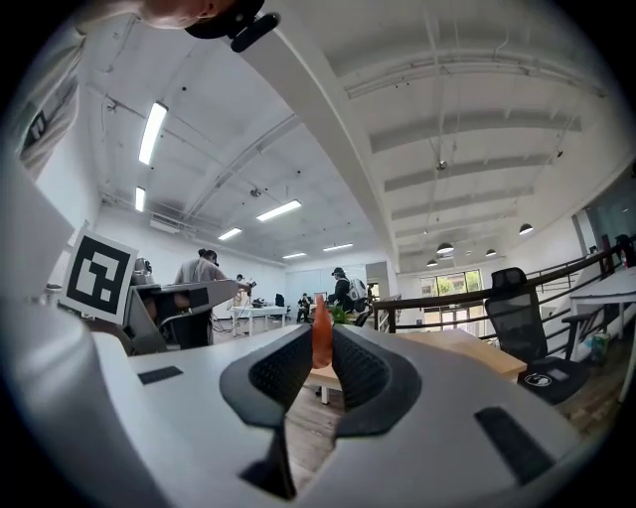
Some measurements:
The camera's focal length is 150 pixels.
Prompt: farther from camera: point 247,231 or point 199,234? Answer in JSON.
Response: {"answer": "point 247,231"}

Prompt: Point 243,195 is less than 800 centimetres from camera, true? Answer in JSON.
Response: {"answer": true}

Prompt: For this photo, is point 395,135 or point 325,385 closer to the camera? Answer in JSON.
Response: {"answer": "point 325,385"}

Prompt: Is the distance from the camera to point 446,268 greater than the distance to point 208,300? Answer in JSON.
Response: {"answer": true}

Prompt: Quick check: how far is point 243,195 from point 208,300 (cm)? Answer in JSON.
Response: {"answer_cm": 455}

